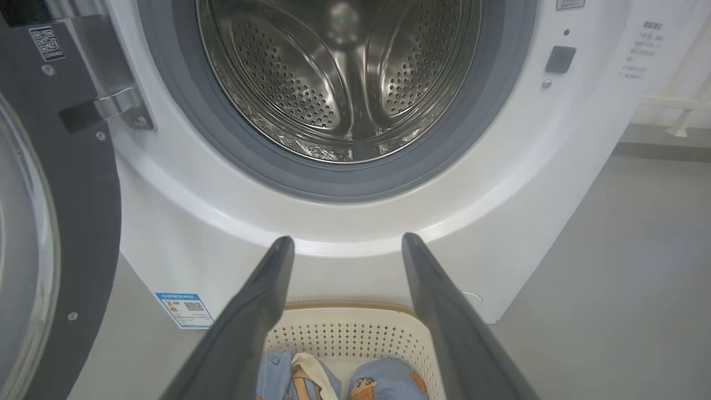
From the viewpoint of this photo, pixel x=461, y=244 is 36.0 centimetres away.
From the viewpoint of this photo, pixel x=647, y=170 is 105.1 centimetres away.
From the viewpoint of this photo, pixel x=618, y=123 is 26.0 centimetres away.
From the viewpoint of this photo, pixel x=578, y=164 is 28.8 centimetres away.
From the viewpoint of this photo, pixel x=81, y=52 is 19.1 centimetres away.
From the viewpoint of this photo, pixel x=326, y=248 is 36.9 centimetres away.
